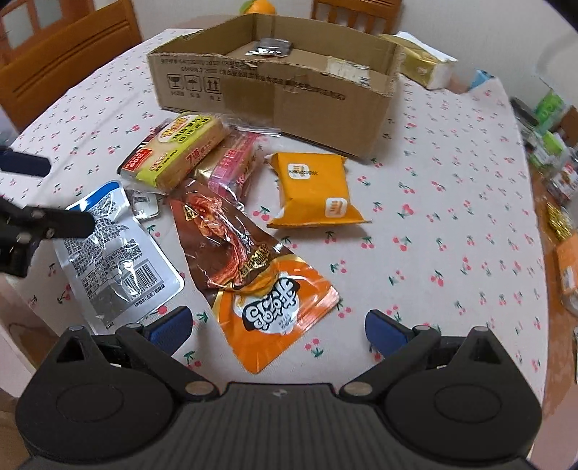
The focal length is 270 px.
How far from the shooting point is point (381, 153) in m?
0.254

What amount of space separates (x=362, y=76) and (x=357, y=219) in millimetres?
231

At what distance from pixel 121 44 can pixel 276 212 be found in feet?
2.040

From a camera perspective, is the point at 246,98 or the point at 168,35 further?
the point at 168,35

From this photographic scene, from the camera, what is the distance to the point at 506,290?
187 millimetres

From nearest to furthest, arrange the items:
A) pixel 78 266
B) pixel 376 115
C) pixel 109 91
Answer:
pixel 78 266
pixel 376 115
pixel 109 91

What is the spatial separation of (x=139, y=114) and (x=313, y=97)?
0.703 ft

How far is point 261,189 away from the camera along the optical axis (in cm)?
21.8

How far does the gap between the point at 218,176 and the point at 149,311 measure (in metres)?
0.107

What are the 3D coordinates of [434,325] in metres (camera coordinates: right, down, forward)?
(0.115, 0.058, 0.170)

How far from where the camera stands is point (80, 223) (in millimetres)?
120

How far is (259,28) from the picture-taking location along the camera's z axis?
1.127 feet

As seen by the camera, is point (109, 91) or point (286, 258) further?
point (109, 91)

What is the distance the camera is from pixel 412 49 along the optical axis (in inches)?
13.01

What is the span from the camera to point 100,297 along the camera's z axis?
0.154 metres

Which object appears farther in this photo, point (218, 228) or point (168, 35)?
point (168, 35)

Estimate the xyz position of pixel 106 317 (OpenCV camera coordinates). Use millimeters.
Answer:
(-119, 48, 153)

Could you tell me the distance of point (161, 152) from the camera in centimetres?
17.7

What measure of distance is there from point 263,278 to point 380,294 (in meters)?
0.084

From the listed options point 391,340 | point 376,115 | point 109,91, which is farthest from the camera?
point 109,91

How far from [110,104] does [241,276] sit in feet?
1.080

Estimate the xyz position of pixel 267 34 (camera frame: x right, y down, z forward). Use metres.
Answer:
(-0.021, -0.363, 0.352)

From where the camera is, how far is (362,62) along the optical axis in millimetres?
340
